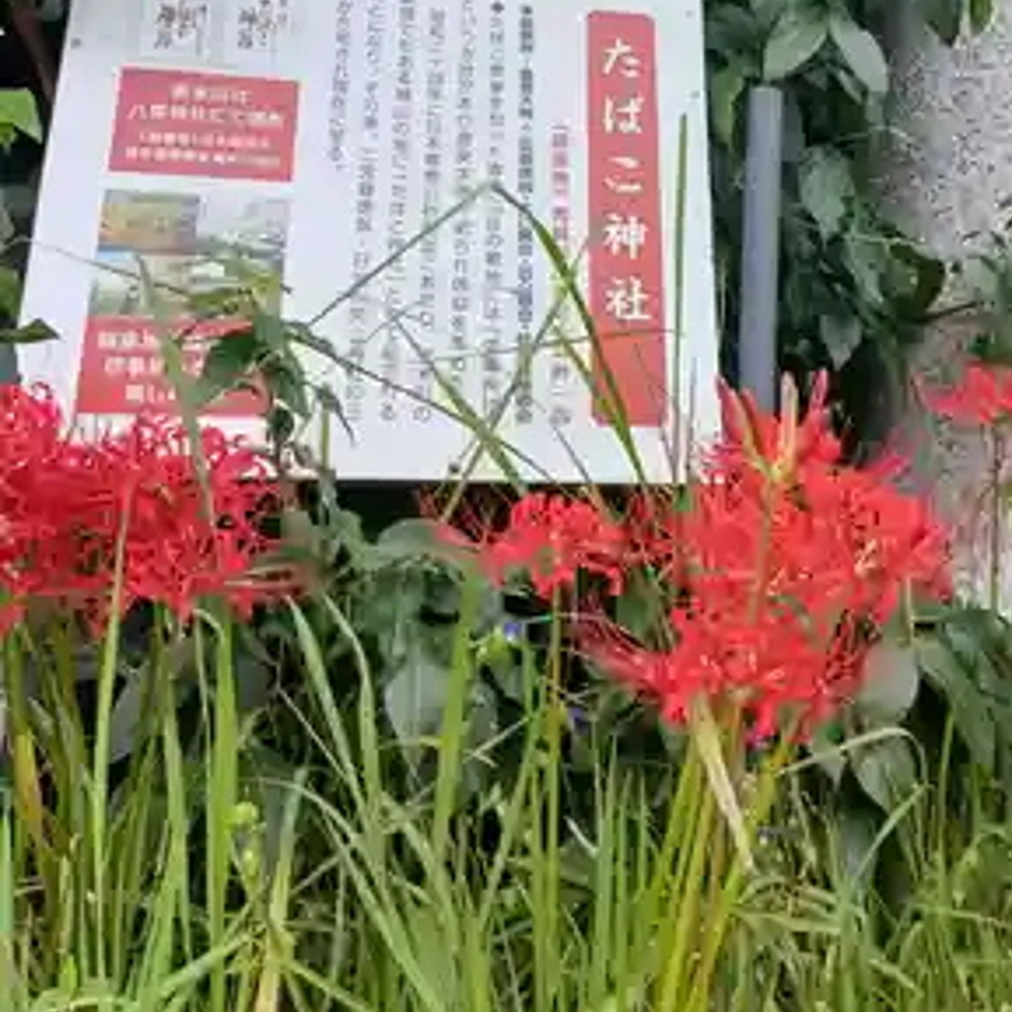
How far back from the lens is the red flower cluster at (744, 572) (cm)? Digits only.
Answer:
192.4
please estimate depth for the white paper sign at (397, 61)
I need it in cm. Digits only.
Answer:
308.5
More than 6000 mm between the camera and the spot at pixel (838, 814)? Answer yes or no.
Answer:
No.
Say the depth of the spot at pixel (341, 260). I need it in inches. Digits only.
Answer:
116.4
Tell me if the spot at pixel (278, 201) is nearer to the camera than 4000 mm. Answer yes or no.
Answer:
Yes.
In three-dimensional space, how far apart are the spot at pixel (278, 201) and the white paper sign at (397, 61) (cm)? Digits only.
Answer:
23.4
